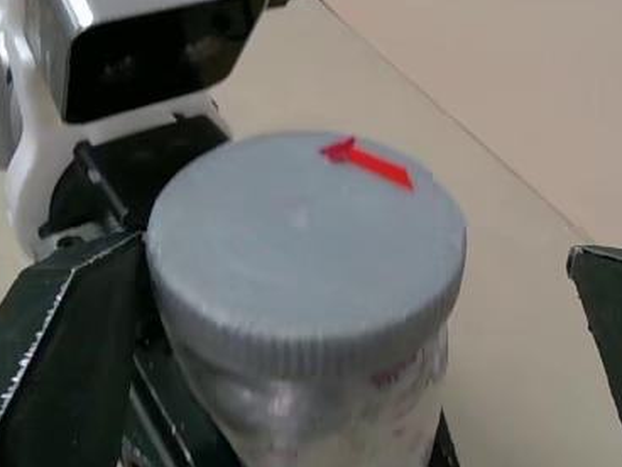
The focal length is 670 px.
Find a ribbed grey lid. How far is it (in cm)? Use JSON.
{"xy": [306, 241], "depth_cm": 9.6}
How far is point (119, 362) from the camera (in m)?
0.08
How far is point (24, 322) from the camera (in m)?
0.07
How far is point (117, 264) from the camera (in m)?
0.08
